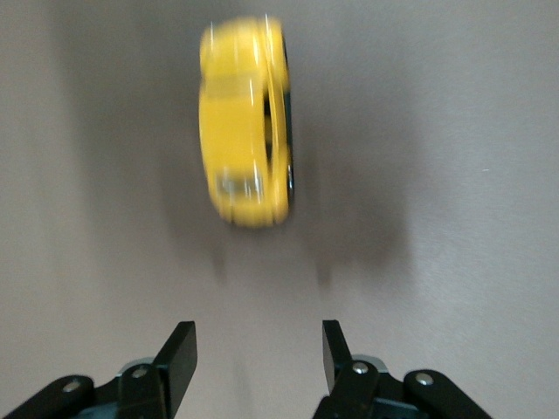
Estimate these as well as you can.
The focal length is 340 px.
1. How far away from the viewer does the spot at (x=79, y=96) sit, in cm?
22 centimeters
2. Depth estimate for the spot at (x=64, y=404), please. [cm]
10 centimeters
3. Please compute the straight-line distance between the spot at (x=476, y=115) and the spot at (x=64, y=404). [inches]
8 inches
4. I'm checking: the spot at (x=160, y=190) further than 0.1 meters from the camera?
yes
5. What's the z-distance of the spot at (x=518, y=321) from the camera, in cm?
17 centimeters
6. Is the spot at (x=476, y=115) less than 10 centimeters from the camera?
no
